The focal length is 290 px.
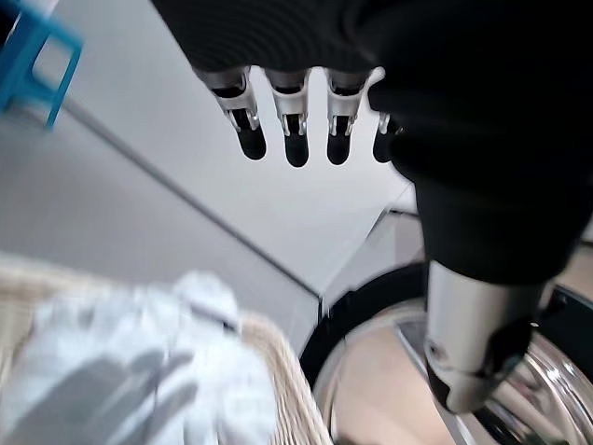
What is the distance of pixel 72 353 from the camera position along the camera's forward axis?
0.177m

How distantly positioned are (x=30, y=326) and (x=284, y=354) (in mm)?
206

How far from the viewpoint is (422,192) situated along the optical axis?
6.1cm

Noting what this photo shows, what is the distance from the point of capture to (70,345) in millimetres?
179

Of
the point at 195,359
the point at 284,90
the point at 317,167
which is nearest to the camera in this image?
the point at 284,90

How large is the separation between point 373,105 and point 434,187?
2.1 centimetres

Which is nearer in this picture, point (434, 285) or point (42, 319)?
point (434, 285)

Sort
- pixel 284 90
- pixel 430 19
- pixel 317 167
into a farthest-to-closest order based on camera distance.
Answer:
pixel 317 167
pixel 284 90
pixel 430 19

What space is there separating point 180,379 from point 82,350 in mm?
63

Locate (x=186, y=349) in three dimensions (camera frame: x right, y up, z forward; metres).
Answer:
(-0.083, -0.096, 0.218)

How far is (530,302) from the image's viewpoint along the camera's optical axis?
64 millimetres

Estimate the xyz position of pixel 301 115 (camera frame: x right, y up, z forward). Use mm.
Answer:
(3, 60, 169)

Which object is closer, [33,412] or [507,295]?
[507,295]

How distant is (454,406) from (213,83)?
0.143 m

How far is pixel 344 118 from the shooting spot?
16.6cm

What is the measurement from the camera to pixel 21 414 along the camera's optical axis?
0.489 feet

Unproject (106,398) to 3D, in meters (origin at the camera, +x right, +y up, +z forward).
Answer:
(-0.114, -0.106, 0.172)

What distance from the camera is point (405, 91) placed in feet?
0.177

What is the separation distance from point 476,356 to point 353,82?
0.111 meters

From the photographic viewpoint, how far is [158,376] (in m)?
0.195

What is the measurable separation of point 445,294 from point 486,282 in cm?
1.1

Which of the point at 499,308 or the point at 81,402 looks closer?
the point at 499,308

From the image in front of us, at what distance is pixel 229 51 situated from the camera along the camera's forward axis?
7.5cm
